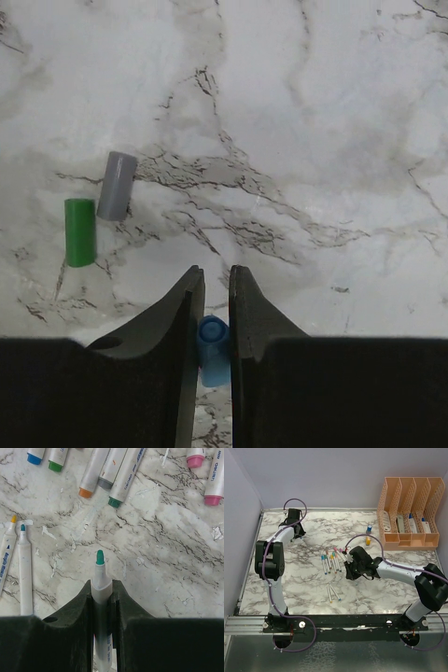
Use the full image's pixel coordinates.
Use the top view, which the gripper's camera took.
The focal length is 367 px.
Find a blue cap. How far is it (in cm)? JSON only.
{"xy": [212, 348], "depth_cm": 11.4}
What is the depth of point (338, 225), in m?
0.193
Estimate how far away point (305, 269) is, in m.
0.195
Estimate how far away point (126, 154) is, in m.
0.165
